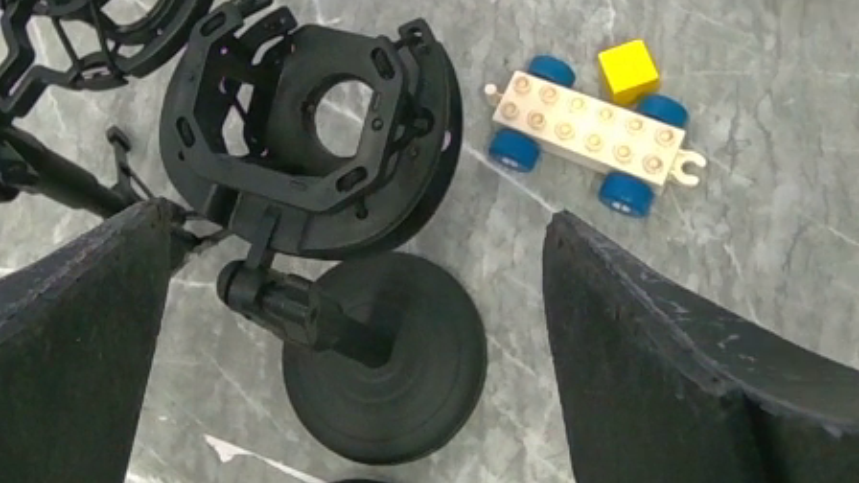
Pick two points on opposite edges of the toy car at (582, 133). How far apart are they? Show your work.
Real size ≈ 10.7 cm
Endpoints: (489, 100), (684, 169)
Apparent size = √((684 - 489)² + (169 - 100)²) = 207 px
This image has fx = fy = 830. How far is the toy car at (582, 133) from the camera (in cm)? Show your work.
Distance = focal length × real size / apparent size = 830 × 10.7 / 207 = 42.9 cm
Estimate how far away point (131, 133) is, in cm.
53.8
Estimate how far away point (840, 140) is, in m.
0.43
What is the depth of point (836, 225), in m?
0.41
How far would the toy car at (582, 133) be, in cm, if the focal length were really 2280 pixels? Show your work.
Distance = focal length × real size / apparent size = 2280 × 10.7 / 207 = 117.9 cm
